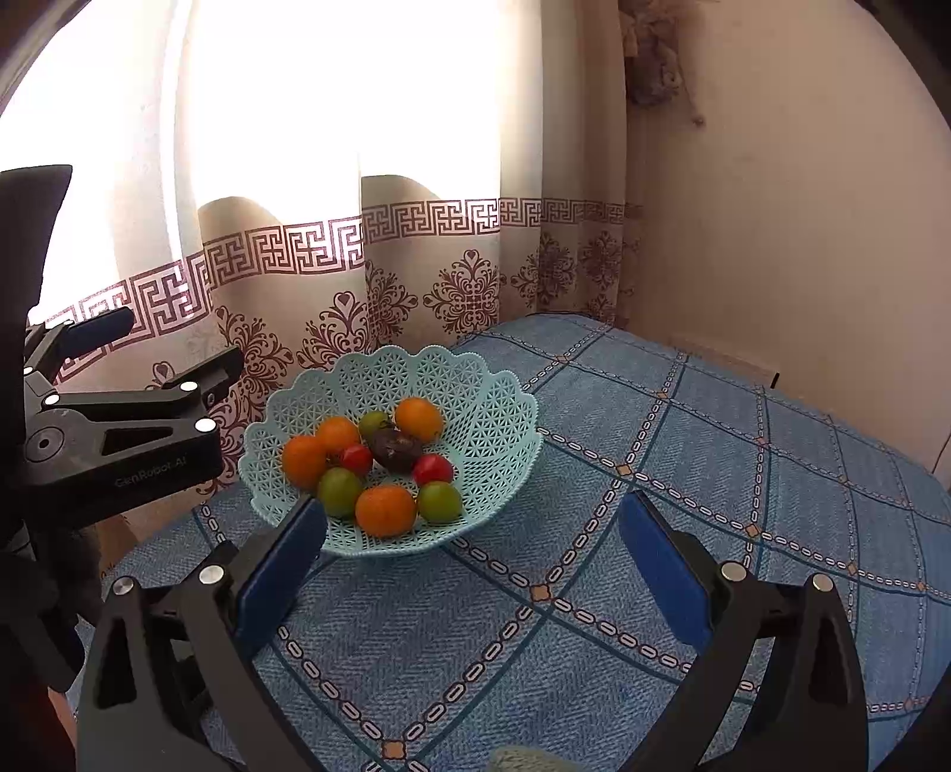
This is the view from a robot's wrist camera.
Q1. Would a ruler show the green tomato seen at (x=437, y=502) as wider than 70 millimetres? (Y/N)
A1. N

Q2. what depth is the pale turquoise lattice bowl at
Give it in mm. Roughly is fine. Spell it out.
A2. two hundred ninety millimetres

Q3. How far is the blue checked cloth from me, looking through this camera (mm)? Roughly is fine. Spell it out.
A3. one hundred seventy-five millimetres

